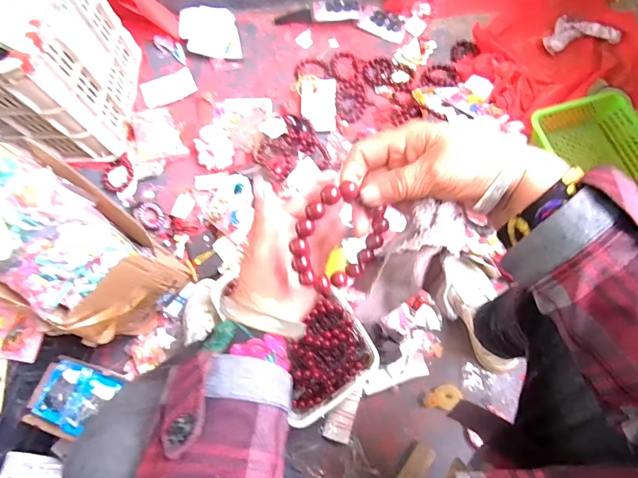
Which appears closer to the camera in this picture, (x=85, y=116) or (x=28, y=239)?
(x=28, y=239)

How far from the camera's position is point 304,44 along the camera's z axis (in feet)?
3.329

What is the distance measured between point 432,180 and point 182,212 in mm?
712

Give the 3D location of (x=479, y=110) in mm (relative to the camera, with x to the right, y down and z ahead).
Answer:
(374, -299, 871)

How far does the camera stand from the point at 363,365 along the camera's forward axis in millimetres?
677

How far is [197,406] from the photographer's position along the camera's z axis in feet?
0.867

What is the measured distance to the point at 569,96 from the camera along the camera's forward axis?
0.912 meters

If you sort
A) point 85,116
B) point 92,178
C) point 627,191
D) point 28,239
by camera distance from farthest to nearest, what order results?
1. point 92,178
2. point 85,116
3. point 28,239
4. point 627,191

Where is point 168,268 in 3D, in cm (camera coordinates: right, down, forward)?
(-26.5, 5.3, 69.3)

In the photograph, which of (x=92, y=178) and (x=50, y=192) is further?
(x=92, y=178)

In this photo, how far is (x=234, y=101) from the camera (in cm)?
96.6

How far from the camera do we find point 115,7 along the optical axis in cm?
92.8

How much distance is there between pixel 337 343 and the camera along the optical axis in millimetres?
657

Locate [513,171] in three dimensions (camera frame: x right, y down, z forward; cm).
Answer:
(13.4, -4.7, 25.8)

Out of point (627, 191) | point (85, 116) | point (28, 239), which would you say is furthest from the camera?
point (85, 116)

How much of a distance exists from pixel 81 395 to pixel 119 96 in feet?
2.174

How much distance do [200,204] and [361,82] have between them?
494mm

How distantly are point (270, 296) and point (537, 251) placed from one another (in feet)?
0.666

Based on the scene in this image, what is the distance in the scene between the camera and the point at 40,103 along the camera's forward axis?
2.373 ft

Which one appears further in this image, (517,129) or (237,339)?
(517,129)

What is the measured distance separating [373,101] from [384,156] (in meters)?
0.719

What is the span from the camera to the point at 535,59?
96.3 centimetres

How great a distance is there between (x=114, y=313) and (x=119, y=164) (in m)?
0.438
